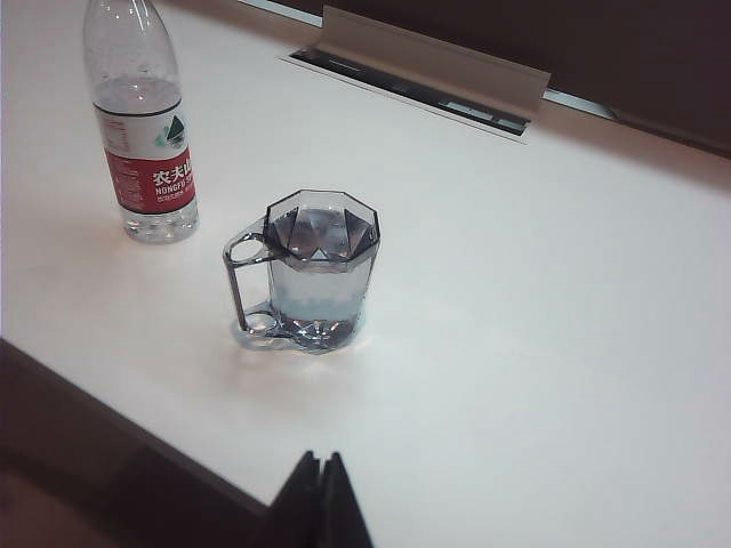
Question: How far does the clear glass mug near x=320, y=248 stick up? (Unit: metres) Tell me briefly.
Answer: It stands 0.103 meters high.

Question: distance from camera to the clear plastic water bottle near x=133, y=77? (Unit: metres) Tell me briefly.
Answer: Depth: 0.357 meters.

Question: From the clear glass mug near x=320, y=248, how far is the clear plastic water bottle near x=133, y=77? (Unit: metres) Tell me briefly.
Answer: Close to 0.173 meters.

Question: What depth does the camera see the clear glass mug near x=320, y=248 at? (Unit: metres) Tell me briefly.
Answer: It's roughly 0.391 meters from the lens.

